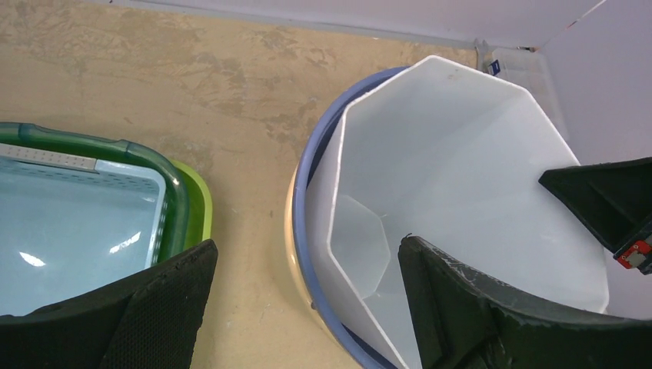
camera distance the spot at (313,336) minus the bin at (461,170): 13 cm
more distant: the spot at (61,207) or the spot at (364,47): the spot at (364,47)
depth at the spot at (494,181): 31 cm
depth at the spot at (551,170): 27 cm
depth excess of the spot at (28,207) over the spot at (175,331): 25 cm
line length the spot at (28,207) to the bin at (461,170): 47 cm
